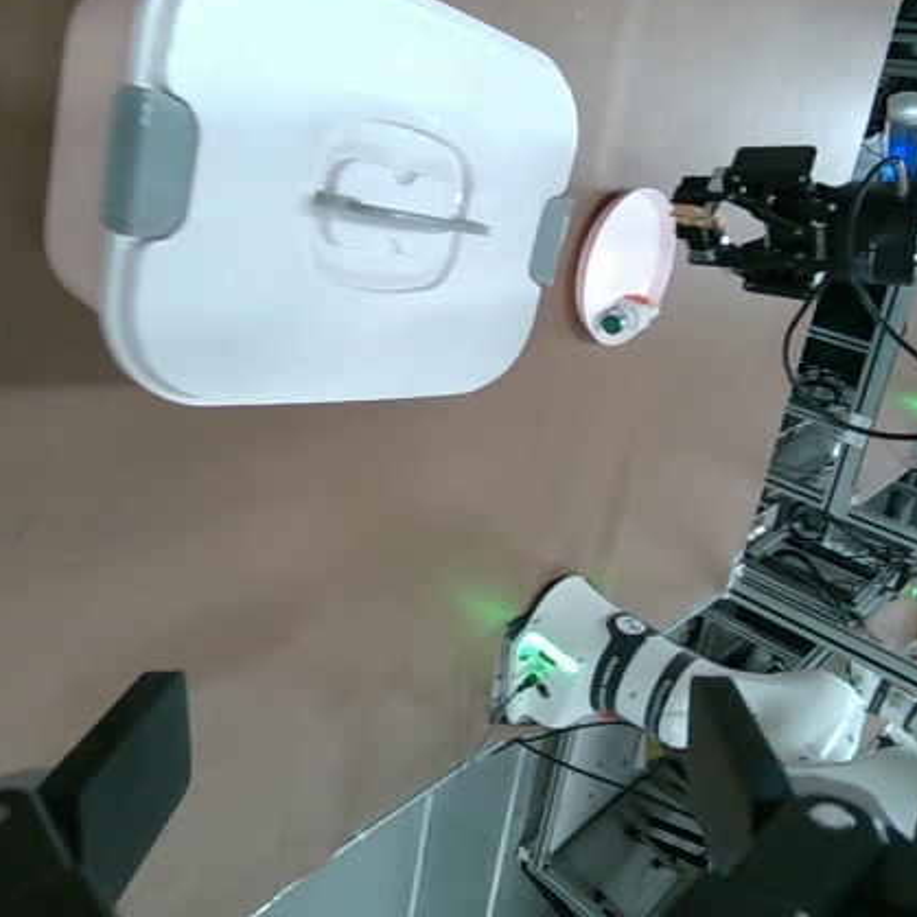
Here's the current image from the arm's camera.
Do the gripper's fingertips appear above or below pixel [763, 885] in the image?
above
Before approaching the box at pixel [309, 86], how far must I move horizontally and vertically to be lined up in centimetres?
left 8.2 and up 19.7
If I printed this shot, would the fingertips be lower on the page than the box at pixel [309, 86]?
yes
